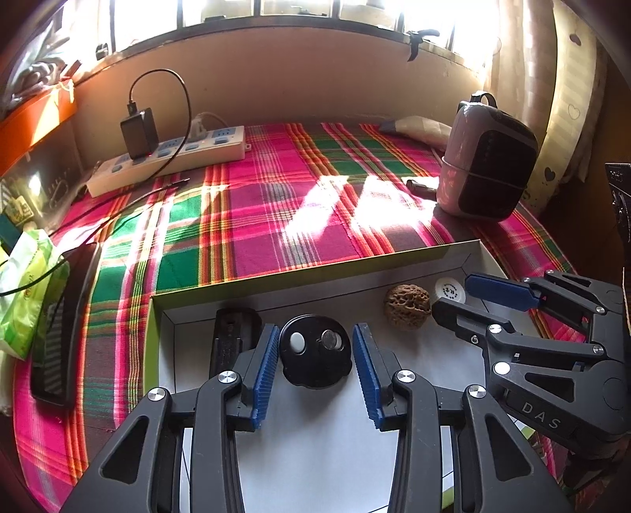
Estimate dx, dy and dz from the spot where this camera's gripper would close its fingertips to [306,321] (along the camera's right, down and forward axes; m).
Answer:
(-0.004, -0.006, -0.002)

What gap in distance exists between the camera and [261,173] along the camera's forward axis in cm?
26.3

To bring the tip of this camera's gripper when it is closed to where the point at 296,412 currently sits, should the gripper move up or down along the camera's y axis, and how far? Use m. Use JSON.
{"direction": "down", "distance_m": 0.045}

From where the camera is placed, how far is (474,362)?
13.7 centimetres

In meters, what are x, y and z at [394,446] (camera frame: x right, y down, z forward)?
(0.045, 0.101, 0.106)

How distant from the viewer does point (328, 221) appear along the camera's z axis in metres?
0.21

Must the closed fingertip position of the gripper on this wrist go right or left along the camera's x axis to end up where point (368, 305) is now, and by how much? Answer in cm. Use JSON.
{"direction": "right", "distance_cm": 3.7}

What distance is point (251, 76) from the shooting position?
1.054 ft

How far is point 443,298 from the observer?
0.13 metres

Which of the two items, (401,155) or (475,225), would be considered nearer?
(475,225)

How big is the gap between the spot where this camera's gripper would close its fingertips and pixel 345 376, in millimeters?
34

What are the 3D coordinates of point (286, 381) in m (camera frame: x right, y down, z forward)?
(-0.017, 0.065, 0.128)

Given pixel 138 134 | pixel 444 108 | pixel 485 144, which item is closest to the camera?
pixel 485 144

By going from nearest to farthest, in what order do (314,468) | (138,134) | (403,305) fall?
1. (314,468)
2. (403,305)
3. (138,134)

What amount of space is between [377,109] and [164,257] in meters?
0.48

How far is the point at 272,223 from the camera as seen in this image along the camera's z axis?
0.684ft

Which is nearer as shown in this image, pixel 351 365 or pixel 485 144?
pixel 351 365

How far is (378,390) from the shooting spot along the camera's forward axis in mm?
74

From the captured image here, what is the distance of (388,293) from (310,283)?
0.05m

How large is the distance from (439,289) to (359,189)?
0.14 meters

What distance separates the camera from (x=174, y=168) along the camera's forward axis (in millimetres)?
262

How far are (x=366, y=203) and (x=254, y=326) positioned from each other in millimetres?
170

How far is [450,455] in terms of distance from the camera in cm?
9.8

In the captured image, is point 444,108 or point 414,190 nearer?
point 414,190

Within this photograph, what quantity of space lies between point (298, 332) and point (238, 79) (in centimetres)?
43.5

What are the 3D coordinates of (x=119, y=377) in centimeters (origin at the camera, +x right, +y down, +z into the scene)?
(-13.4, 7.5, 11.4)

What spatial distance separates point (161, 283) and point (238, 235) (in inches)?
2.99
